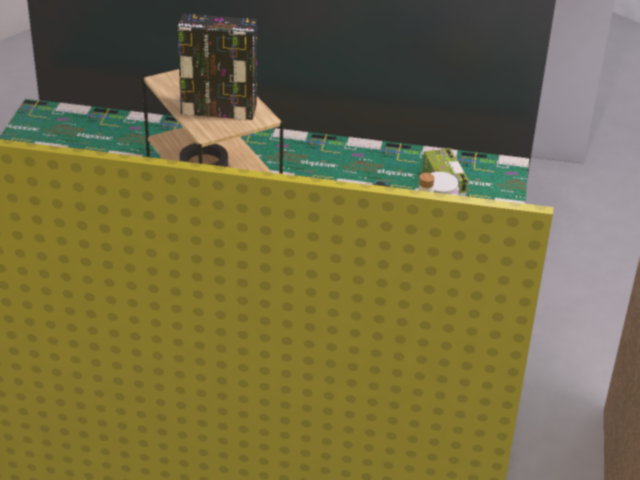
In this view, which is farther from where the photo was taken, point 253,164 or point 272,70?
point 272,70

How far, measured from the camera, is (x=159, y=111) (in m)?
3.40

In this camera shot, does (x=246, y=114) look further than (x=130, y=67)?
No

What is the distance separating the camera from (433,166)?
2.99m

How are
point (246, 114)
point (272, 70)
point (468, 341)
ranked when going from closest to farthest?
point (468, 341) → point (246, 114) → point (272, 70)

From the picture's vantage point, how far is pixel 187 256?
232.2cm

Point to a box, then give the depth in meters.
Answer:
(217,66), 2.609 meters

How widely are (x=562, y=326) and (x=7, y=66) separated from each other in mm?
2464

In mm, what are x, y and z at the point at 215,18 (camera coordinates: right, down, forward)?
(-212, -449, 2598)

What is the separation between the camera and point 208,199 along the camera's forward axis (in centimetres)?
223.6

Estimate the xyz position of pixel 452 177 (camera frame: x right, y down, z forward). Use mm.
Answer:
(293, -138, 2832)

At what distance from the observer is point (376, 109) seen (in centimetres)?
328.8

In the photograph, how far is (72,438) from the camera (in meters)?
2.67

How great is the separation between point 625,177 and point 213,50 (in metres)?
2.38

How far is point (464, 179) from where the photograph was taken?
295.6 centimetres

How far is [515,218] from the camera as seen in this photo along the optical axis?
215.1 cm

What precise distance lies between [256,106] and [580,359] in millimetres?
1554

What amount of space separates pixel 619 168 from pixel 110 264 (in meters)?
2.71
